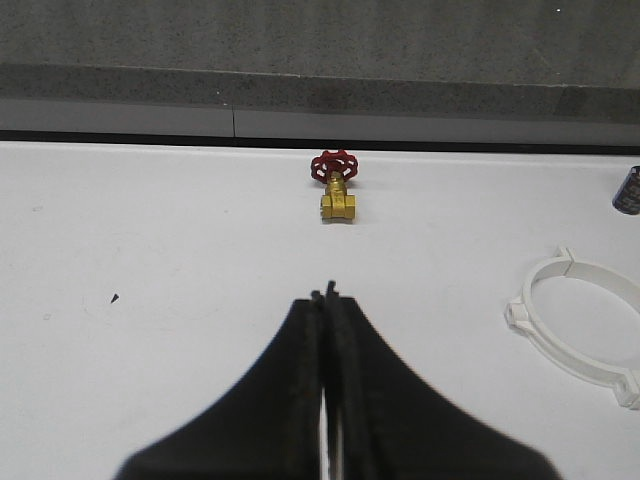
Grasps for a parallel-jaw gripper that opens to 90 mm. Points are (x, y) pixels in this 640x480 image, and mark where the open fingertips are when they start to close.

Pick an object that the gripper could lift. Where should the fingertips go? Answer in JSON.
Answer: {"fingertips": [[320, 190], [350, 192]]}

